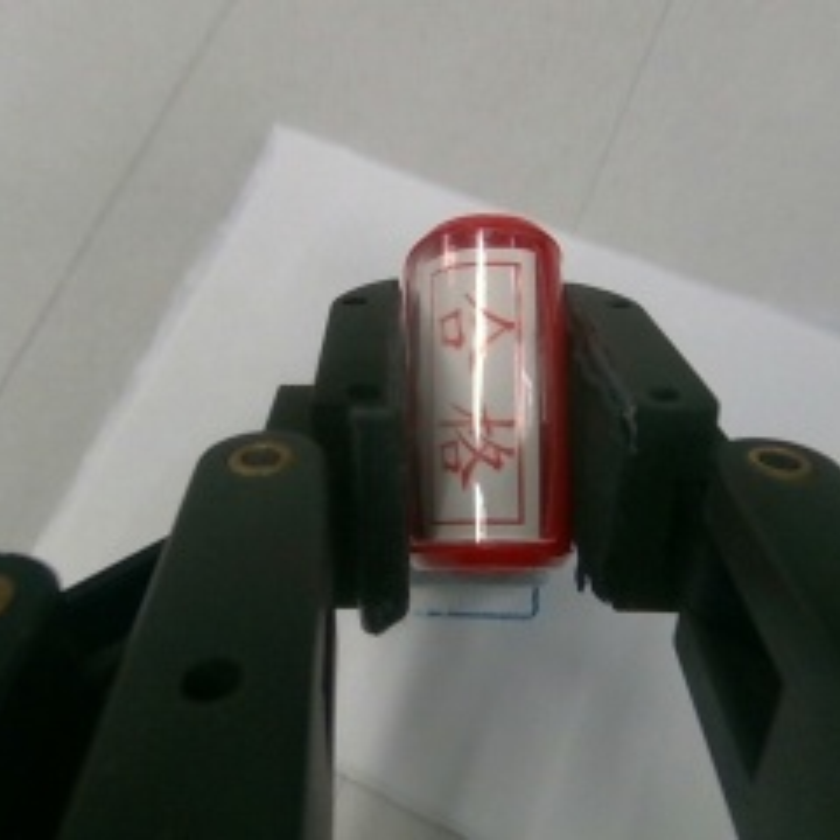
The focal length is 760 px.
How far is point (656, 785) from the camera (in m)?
0.127
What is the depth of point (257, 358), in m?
0.146
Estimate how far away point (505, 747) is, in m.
0.129
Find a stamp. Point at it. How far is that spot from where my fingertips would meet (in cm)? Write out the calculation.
Where the fingertips would meet: at (460, 387), depth ≈ 10.8 cm
Stamp: at (488, 397), depth ≈ 10.0 cm
Ahead = object depth − fingertip depth = 10.0 − 10.8 = -0.8 cm
Right of the fingertips ≈ 0.3 cm
Down from the fingertips ≈ 0.2 cm
Straight-line distance = √(ahead² + right² + down²) = √((-0.8)² + 0.3² + 0.2²) = 0.9 cm
